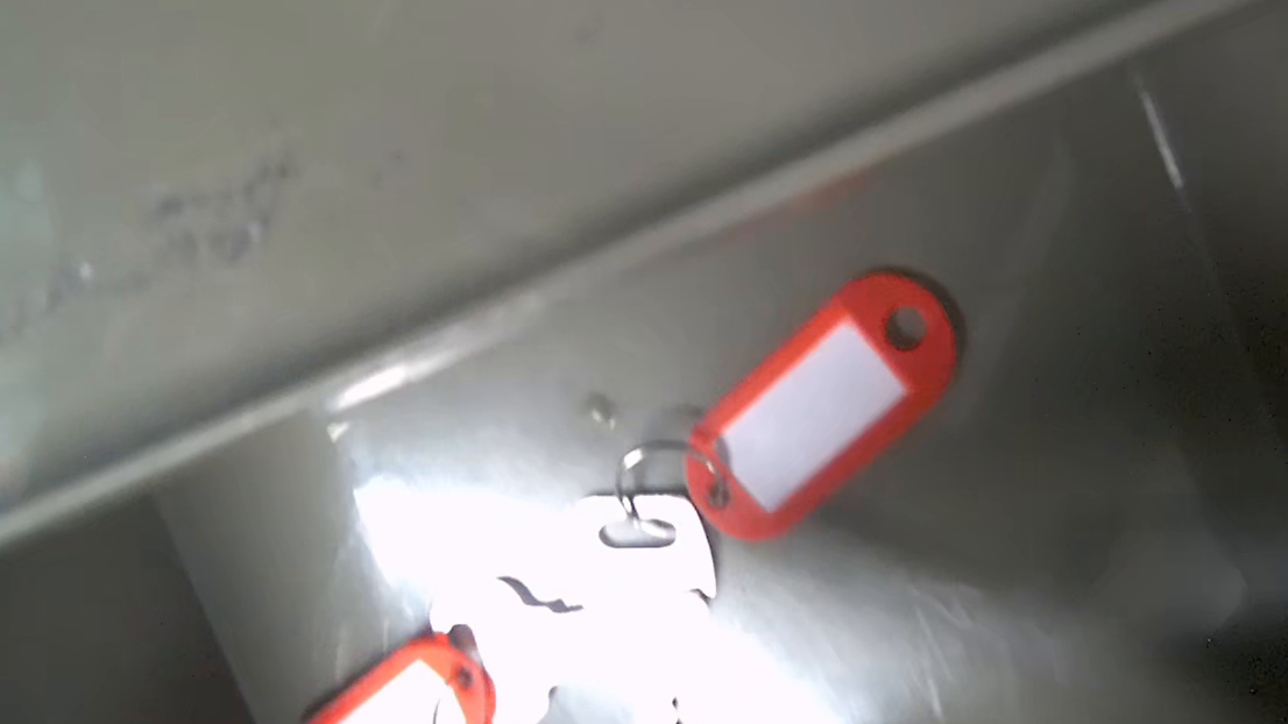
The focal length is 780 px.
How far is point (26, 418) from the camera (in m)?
0.084
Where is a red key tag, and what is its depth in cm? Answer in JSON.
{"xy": [856, 375], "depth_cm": 12.2}
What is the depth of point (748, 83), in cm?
6.6
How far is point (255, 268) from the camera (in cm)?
7.7
